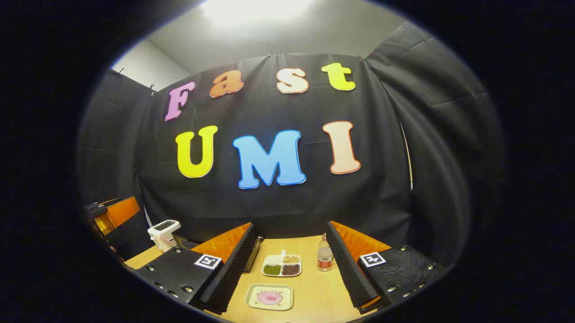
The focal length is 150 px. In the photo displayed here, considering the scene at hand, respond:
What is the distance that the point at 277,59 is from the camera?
69.2 centimetres

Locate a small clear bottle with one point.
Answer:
[325, 259]

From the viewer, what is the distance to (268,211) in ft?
2.307

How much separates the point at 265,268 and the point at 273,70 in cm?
116.1

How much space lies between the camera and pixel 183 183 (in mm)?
677

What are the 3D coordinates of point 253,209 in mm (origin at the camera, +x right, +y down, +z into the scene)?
(-186, 265, 702)

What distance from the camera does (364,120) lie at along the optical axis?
68.3 cm

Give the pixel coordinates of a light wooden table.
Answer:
(314, 291)

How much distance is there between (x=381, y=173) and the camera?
2.223ft

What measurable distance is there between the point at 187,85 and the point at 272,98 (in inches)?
27.34

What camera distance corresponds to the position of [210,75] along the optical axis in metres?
0.685

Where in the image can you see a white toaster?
(164, 233)

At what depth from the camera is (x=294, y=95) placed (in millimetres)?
693

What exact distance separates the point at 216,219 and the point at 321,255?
0.609 metres

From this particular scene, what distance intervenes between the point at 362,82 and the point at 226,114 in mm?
859

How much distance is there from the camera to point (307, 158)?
2.289 ft

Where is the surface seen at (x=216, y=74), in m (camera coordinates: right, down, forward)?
(-0.485, -0.688, 0.686)
